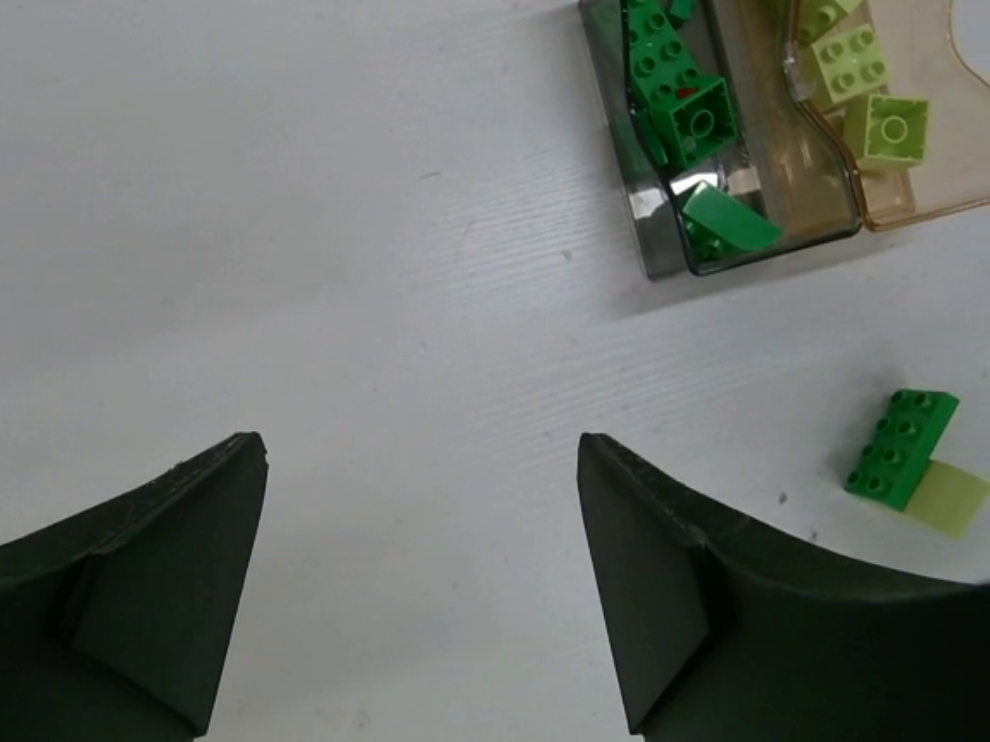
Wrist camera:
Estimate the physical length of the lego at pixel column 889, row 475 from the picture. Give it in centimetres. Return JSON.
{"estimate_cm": 6}
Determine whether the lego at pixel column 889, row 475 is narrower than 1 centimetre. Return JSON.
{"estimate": false}
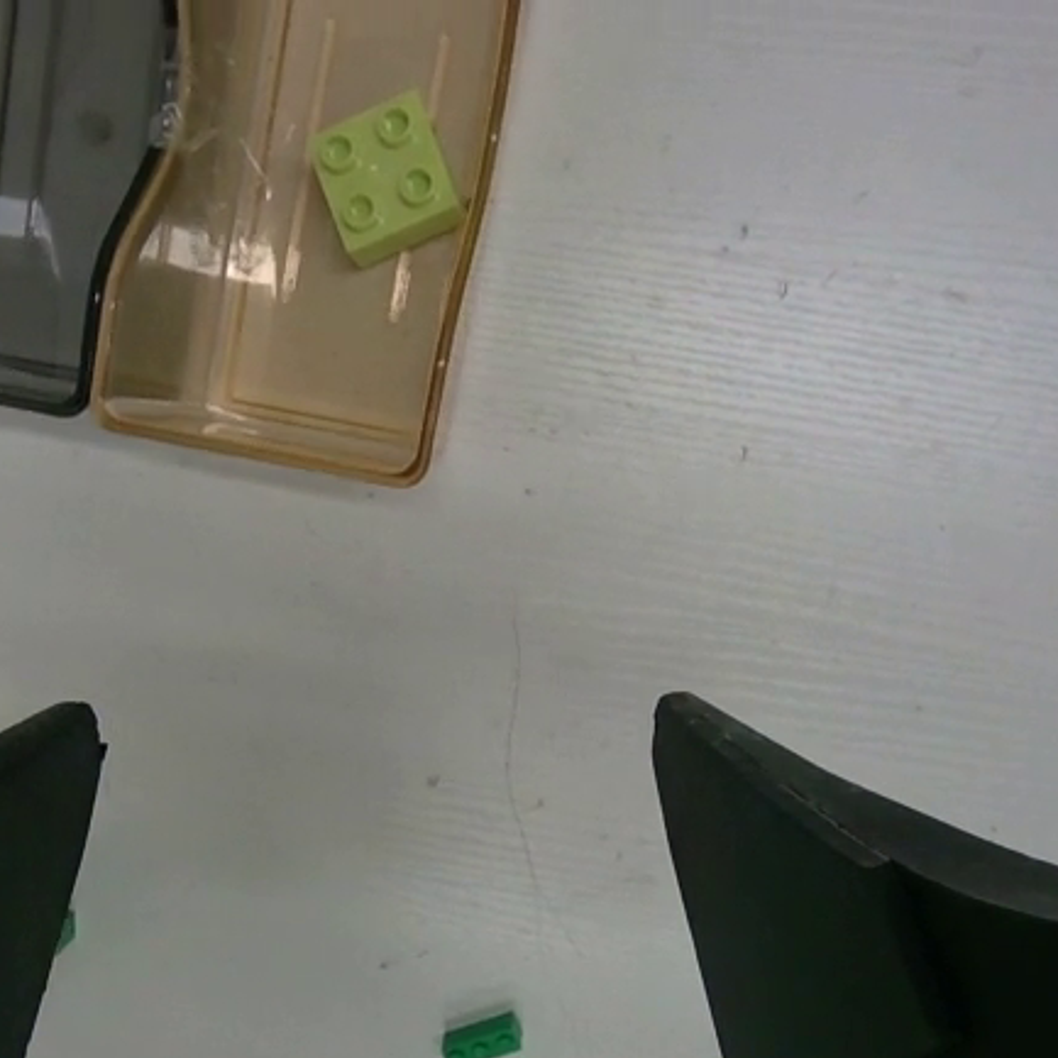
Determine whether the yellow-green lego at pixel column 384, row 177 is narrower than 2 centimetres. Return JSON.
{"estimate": false}
